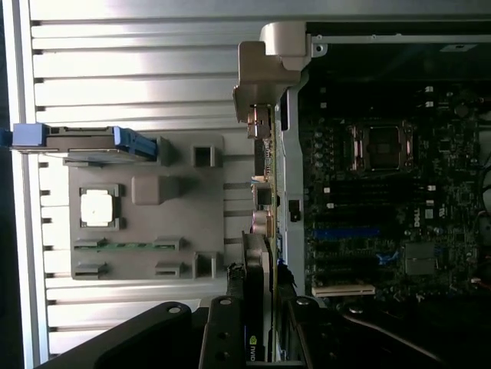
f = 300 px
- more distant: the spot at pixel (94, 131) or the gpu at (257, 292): the spot at pixel (94, 131)
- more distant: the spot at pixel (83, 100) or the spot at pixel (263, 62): the spot at pixel (83, 100)
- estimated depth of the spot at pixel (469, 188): 43.0 cm
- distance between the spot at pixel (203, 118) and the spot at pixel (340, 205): 22.9 cm
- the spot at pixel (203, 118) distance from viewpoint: 43.4 cm
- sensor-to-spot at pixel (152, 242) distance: 42.9 cm
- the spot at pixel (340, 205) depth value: 41.9 cm
